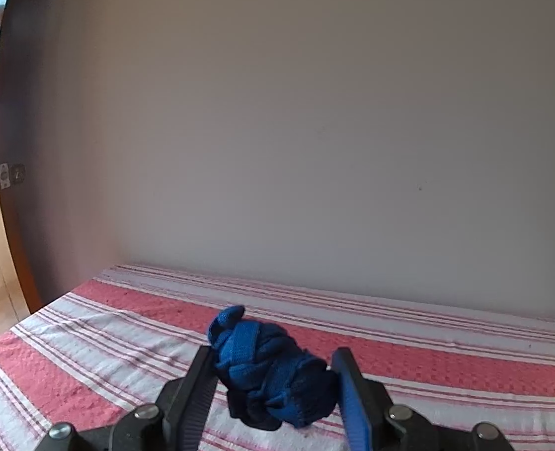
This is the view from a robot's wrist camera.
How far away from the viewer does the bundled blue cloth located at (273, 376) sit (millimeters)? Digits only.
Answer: 94
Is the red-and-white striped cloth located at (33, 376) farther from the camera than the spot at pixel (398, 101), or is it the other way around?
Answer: spot at pixel (398, 101)
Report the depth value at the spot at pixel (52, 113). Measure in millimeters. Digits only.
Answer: 500
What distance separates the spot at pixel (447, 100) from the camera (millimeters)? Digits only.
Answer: 277
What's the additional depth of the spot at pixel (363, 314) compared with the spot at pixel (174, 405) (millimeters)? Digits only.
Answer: 252
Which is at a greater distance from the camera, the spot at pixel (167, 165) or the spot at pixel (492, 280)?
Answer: spot at pixel (167, 165)
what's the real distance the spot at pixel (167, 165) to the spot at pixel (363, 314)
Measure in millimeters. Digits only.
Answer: 340
